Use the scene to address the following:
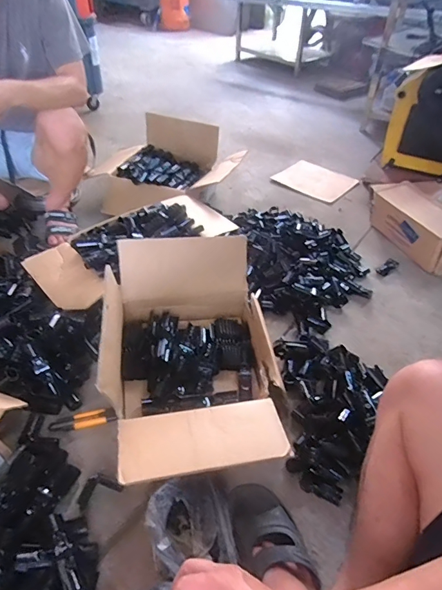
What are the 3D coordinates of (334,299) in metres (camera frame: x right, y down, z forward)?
(0.322, 0.014, 1.153)

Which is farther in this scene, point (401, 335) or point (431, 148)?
point (431, 148)

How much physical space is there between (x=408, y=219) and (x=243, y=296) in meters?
0.655

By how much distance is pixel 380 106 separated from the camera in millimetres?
2183

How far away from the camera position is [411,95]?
1502mm

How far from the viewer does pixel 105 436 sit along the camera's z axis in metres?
0.885

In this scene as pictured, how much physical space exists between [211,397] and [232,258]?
12.97 inches

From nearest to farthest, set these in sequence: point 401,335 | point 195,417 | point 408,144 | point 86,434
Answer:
point 195,417 < point 86,434 < point 401,335 < point 408,144

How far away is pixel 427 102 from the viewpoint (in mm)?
1461

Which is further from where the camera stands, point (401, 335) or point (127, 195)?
point (127, 195)

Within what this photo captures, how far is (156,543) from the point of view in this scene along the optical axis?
2.304 feet

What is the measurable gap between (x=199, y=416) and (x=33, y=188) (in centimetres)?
116.2

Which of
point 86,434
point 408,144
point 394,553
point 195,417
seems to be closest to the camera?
point 394,553

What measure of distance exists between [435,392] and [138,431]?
0.490 meters

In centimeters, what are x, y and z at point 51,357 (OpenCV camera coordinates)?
(-38.1, 13.9, 91.3)

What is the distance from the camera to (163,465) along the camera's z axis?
682mm

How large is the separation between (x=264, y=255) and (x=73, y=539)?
2.708 feet

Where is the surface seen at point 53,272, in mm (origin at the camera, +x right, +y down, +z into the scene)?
(-451, -61, 1094)

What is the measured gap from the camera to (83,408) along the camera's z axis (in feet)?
3.023

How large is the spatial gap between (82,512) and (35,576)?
0.117 metres

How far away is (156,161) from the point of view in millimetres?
1536

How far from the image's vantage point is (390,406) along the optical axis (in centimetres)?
57.4

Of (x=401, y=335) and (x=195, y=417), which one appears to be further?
(x=401, y=335)
